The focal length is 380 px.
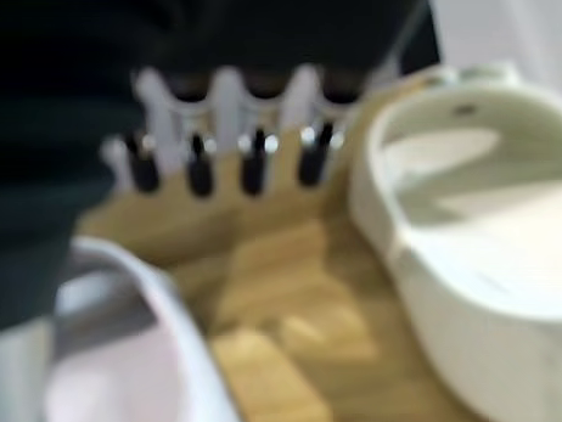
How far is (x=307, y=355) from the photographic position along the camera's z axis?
0.614 ft

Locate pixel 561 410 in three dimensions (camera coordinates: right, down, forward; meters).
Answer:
(0.085, 0.061, 0.121)

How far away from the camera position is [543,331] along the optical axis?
122mm

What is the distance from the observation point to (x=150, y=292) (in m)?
0.170

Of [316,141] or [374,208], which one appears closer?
[316,141]

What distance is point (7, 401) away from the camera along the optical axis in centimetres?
8.1

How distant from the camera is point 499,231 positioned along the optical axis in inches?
7.42

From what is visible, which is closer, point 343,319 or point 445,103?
point 343,319

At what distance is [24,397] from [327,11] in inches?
4.28

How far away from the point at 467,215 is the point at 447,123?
62 mm

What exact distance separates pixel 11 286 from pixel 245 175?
0.100 metres

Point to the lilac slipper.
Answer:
(157, 421)

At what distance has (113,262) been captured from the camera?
0.202m

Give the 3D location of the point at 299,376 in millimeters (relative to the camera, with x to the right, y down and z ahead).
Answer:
(9, 80, 180)

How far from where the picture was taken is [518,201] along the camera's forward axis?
0.200 meters

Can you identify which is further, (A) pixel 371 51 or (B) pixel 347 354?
(B) pixel 347 354

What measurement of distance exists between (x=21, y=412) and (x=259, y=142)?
4.22 inches

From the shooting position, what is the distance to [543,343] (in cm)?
12.2
